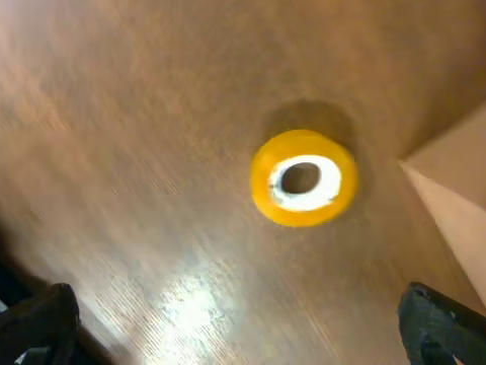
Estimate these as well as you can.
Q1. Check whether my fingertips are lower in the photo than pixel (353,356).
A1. No.

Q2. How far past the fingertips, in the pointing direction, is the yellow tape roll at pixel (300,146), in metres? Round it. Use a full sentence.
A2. The approach-axis offset between the TCP and the yellow tape roll at pixel (300,146) is 0.10m.

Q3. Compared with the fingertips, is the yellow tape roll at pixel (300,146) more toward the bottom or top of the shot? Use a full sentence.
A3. The yellow tape roll at pixel (300,146) is nearer the top of the shot than the fingertips.

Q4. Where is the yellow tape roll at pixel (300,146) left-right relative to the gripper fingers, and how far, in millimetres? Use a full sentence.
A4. The lateral shift required before the jaws line up with the yellow tape roll at pixel (300,146) is 32mm to the right.

